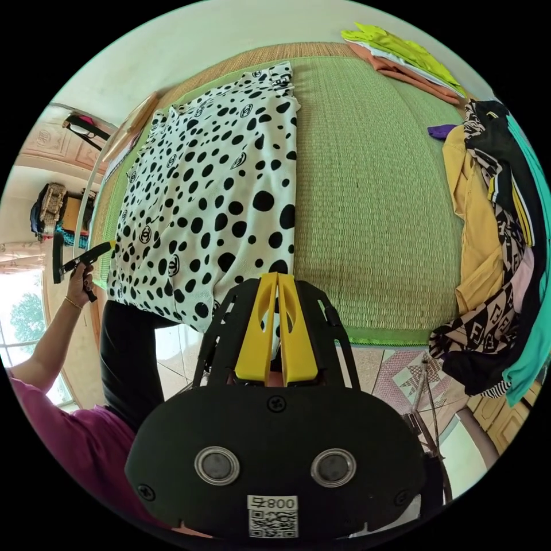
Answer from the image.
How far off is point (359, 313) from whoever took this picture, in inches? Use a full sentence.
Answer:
Point (359, 313) appears at a camera distance of 5.6 inches.
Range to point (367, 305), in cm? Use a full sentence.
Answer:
From where the picture was taken, point (367, 305) is about 13.9 centimeters away.
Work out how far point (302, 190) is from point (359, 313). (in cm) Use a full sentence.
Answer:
Measured in 3D, the distance from point (302, 190) to point (359, 313) is 14.2 centimeters.
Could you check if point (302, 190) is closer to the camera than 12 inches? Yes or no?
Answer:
yes
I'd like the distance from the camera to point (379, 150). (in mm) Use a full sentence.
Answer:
Measured from the camera, point (379, 150) is 133 millimeters away.
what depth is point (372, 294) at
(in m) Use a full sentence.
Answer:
In this image, the depth of point (372, 294) is roughly 0.138 meters.
